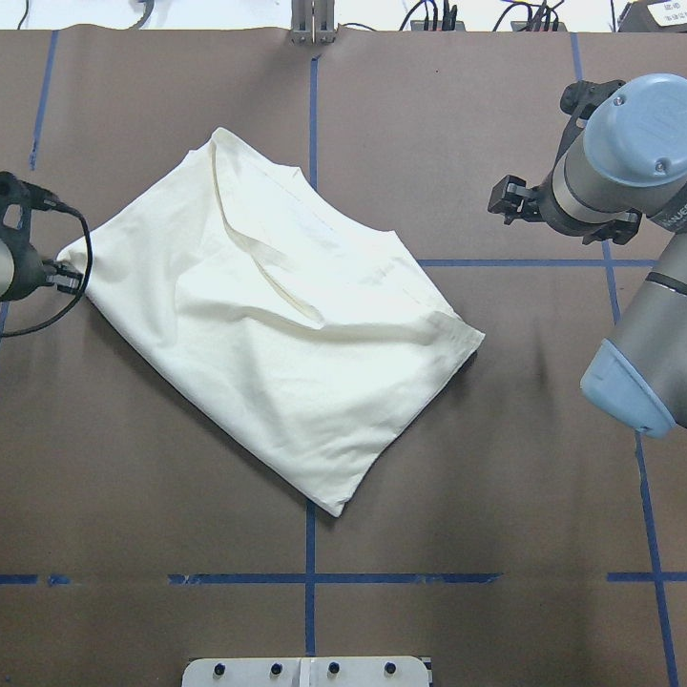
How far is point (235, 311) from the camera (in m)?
0.85
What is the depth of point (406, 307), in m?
0.85
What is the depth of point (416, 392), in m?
0.81
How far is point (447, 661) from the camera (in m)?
0.73
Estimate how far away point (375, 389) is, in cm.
80.6
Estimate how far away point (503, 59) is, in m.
1.03
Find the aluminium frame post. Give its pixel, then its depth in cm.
(312, 21), 99.0 cm
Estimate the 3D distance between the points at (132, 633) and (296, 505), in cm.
22.6
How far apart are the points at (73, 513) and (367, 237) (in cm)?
50.5
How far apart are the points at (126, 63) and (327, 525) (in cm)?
75.1
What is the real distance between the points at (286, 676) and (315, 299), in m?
0.44
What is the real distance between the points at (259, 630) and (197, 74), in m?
0.78
